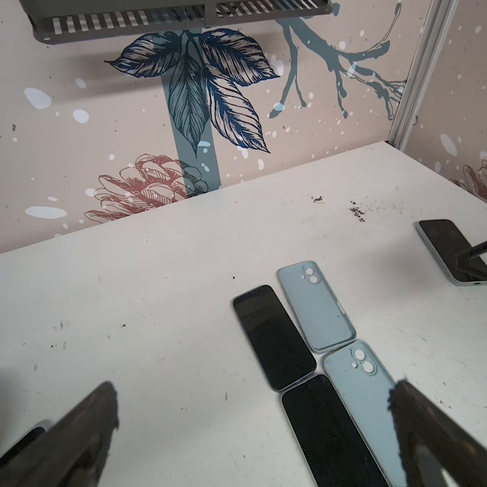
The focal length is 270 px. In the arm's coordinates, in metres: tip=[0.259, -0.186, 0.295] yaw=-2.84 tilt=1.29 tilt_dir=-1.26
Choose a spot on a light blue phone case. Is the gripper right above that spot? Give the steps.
Light blue phone case: pixel (322, 320)
Spot straight below the gripper: below the picture
Offset right in the picture ≈ 0.112 m
Offset up in the picture ≈ 0.200 m
Picture right, in the arm's axes = (cos(yaw), sin(yaw)) = (cos(-2.84), sin(-2.84)) = (-0.955, -0.297)
Picture up, in the arm's axes = (-sin(yaw), cos(yaw)) = (0.297, -0.955)
Move = offset right × picture right + offset up × picture up = 0.112 × (-0.955, -0.297) + 0.200 × (0.297, -0.955) = (-0.048, -0.224) m
Goal = tip + move = (0.259, -0.186) + (-0.048, -0.224) = (0.211, -0.410) m
Length of the move = √((-0.048)² + (-0.224)²) = 0.229 m
Lined up (within 0.02 m)? 0.229 ≥ 0.02, so no
